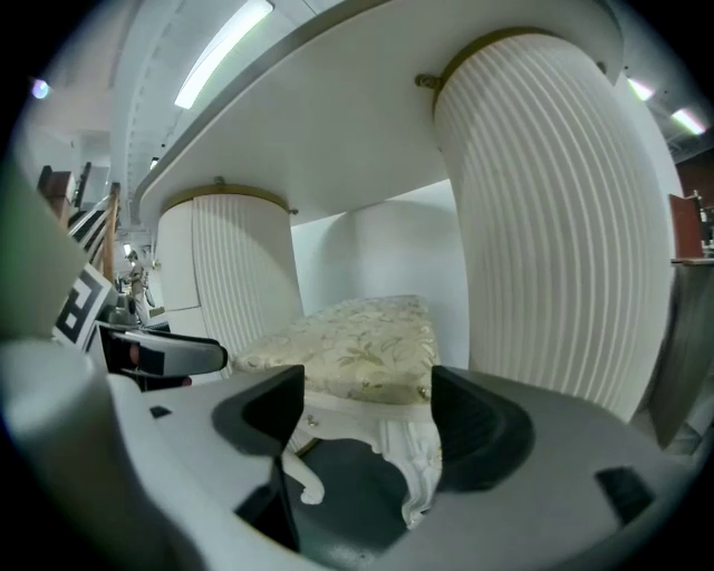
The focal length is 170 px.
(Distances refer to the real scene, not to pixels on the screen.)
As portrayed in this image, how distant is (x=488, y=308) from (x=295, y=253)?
0.777 m

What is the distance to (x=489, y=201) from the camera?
129 millimetres

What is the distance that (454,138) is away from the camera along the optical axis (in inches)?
5.64

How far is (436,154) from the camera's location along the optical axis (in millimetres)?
294

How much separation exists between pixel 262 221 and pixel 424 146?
0.387 m

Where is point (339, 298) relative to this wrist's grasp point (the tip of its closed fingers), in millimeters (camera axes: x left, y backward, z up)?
(90, -571, -5)

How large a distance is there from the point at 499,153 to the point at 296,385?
22.7cm

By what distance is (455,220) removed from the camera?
0.469m

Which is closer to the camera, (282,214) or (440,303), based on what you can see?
(282,214)

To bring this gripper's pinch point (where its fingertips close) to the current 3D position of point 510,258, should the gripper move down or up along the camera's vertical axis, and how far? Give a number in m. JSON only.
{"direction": "up", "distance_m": 0.076}

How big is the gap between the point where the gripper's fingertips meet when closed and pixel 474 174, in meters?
0.207

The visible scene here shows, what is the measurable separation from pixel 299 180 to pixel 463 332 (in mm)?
644

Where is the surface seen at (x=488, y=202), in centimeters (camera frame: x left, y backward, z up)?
(-12.0, -13.1, 7.9)

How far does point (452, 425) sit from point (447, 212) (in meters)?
0.556

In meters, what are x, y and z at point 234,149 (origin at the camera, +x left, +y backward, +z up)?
(0.212, -0.192, 0.221)

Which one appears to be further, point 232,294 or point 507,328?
point 232,294

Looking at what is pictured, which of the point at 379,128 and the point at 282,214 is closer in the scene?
the point at 379,128

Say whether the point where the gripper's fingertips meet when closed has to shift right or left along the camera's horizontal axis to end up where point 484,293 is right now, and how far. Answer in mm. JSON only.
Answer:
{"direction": "right", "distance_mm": 148}

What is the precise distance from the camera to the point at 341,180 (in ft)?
1.246

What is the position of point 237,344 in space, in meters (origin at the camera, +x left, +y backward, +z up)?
(0.264, -0.291, -0.125)

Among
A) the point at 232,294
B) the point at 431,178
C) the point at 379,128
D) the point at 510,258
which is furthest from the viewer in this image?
the point at 431,178

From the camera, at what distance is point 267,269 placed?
35.7 cm

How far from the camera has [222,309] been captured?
0.912ft

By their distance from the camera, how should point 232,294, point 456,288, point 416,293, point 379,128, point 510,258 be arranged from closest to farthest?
point 510,258
point 379,128
point 232,294
point 456,288
point 416,293

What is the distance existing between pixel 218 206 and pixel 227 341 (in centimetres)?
27.9

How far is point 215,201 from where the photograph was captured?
0.854ft

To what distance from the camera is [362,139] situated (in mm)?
244
